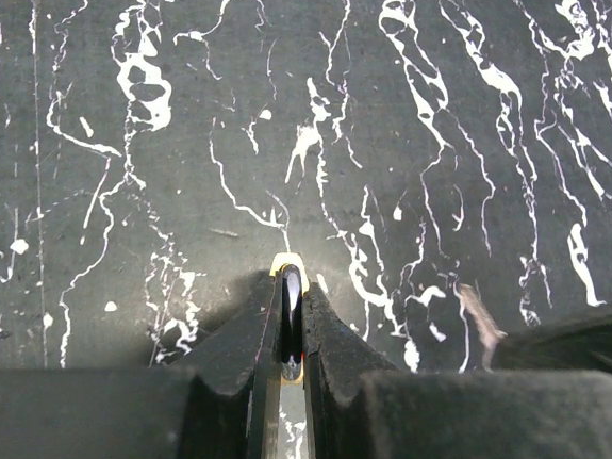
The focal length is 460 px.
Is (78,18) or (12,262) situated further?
(78,18)

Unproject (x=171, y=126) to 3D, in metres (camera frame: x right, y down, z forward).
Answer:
(-0.069, -0.053, 0.236)

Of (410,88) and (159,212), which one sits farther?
(410,88)

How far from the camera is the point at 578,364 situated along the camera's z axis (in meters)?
0.156

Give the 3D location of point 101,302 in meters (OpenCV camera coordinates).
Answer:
(-0.093, 0.034, 0.208)

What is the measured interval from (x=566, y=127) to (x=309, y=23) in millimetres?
182

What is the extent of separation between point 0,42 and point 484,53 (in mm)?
279

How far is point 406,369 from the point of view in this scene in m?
0.239

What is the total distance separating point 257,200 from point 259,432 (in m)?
0.162

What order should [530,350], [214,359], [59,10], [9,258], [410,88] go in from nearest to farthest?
[214,359] → [530,350] → [9,258] → [59,10] → [410,88]

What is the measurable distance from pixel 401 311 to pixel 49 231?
0.585ft

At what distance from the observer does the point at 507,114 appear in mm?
295

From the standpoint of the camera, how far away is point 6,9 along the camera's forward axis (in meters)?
0.227

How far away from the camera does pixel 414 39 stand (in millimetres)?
289

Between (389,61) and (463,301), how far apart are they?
0.489 ft

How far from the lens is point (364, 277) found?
0.244 metres

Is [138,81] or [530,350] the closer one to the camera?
[530,350]

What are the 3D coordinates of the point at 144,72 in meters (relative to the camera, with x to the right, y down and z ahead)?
(-0.084, -0.081, 0.238)

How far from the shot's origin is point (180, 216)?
0.226m

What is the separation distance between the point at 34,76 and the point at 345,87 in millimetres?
163

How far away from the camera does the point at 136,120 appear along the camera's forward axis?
232 mm

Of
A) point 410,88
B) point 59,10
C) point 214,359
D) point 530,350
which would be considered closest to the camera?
point 214,359

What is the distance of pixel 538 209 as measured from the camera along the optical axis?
0.933ft
